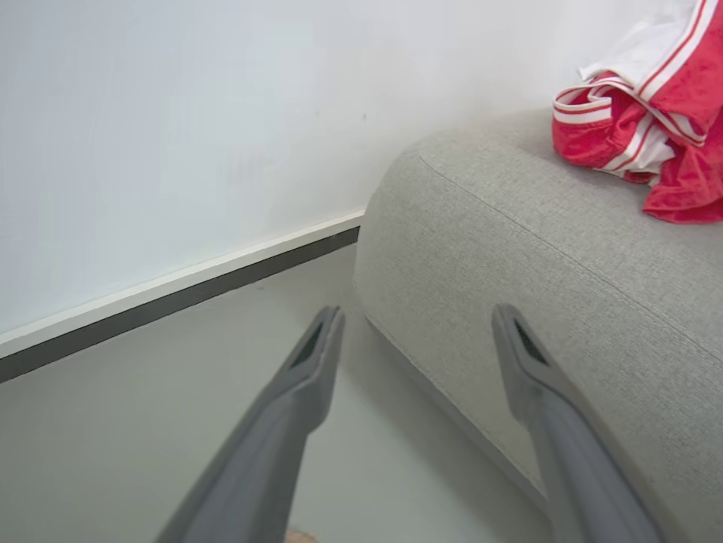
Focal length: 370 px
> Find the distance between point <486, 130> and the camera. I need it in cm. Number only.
40.0
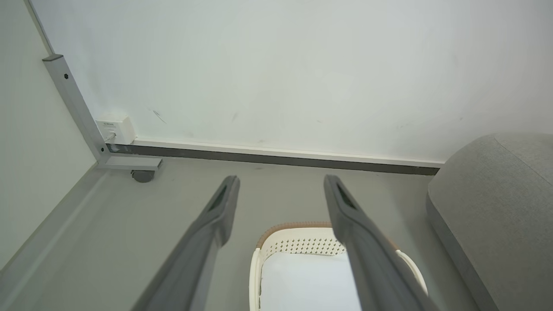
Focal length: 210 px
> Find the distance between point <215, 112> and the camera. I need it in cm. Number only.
70.2
